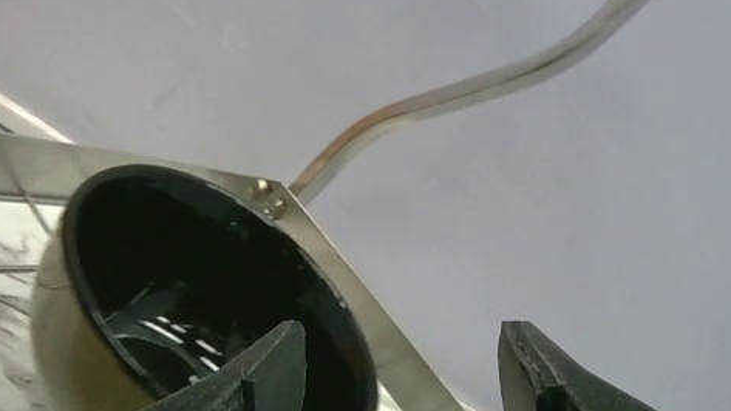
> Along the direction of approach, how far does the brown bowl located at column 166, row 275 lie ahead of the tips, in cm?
4.8 cm
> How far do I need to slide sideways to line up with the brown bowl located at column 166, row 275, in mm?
84 mm to the left
